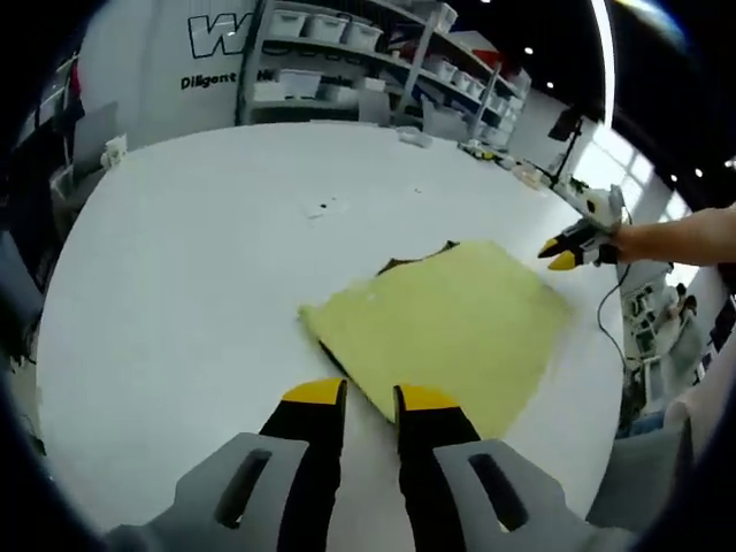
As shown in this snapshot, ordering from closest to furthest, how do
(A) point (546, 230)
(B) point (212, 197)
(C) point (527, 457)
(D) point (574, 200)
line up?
(C) point (527, 457), (B) point (212, 197), (A) point (546, 230), (D) point (574, 200)

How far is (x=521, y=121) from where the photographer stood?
3646 millimetres

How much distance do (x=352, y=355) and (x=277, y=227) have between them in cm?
19.5

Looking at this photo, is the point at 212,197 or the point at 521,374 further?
the point at 212,197

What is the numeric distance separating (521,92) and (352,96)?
12.281 ft

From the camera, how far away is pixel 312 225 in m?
0.313

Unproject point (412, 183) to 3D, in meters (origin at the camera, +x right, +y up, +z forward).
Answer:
(0.088, 0.206, 0.515)

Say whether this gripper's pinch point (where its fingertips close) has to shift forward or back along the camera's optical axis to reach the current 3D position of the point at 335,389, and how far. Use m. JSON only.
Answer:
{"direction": "back", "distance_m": 0.027}

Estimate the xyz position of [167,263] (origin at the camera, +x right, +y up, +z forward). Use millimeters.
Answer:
(-234, 13, 205)

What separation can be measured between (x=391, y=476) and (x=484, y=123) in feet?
14.487

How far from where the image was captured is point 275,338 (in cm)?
19.2

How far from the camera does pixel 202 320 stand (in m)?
0.179

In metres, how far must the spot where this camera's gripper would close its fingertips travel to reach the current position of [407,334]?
0.107

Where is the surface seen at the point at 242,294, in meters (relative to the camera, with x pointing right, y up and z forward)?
(-0.126, -0.019, 0.212)

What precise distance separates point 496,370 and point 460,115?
354.3cm

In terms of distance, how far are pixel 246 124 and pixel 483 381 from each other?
6.806 feet

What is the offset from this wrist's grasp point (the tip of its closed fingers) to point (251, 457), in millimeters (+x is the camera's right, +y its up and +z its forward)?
(-32, -1, -76)

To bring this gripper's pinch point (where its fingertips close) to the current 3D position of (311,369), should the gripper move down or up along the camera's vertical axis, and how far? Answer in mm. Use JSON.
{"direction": "down", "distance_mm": 25}

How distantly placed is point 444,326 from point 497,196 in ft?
2.000

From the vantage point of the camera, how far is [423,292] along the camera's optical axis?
0.271 m

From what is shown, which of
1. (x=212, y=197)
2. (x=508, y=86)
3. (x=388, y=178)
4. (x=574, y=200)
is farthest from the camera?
(x=508, y=86)

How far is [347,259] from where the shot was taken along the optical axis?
0.285 meters

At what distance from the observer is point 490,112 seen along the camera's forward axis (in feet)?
10.763

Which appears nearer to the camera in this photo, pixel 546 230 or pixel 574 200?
pixel 546 230

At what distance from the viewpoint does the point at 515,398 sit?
0.201 meters

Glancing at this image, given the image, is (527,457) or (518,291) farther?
(518,291)

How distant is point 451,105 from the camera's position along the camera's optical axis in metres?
3.053
